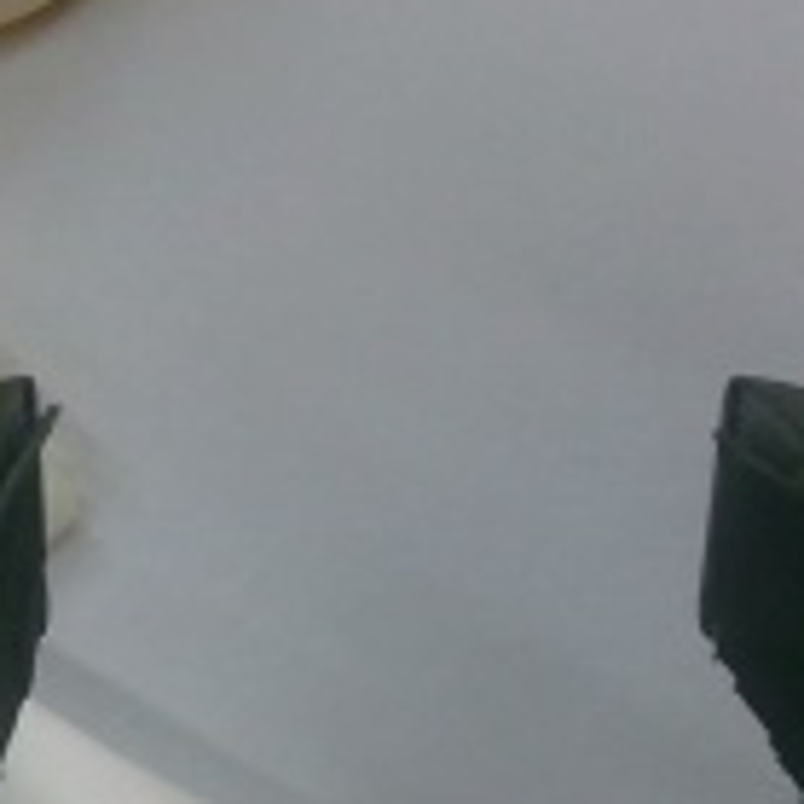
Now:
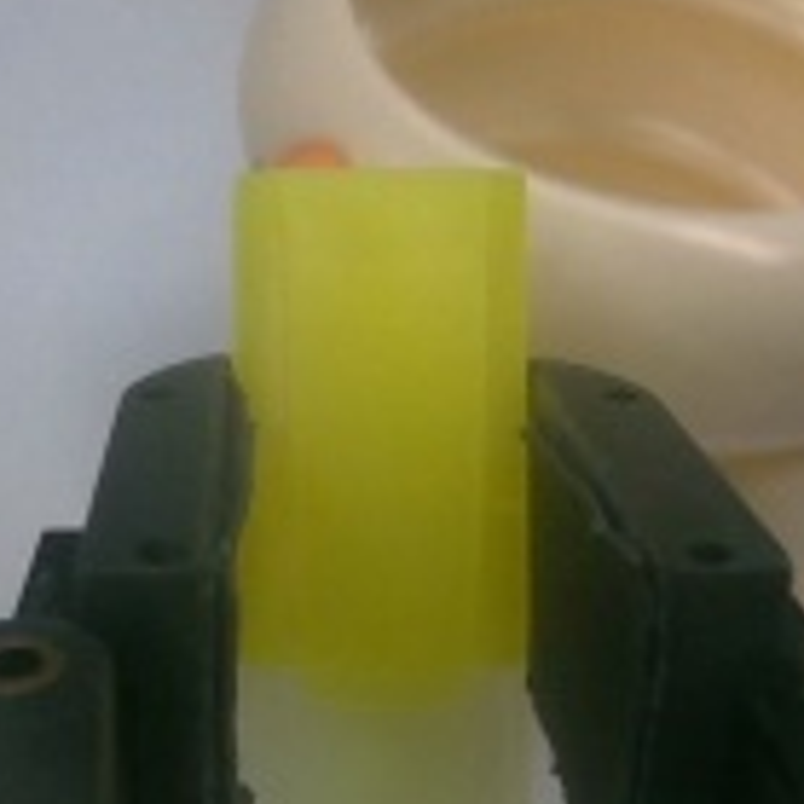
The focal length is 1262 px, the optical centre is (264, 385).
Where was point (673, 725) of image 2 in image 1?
on the gripper
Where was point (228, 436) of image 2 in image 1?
on the gripper
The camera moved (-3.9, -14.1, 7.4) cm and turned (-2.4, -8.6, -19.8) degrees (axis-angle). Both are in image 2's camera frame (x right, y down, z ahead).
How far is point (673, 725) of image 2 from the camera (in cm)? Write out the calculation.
In image 1: it moves with the camera, so can't triangulate
Estimated depth: about 7.1 cm
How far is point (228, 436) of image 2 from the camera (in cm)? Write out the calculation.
In image 1: it moves with the camera, so can't triangulate
Estimated depth: about 8.5 cm
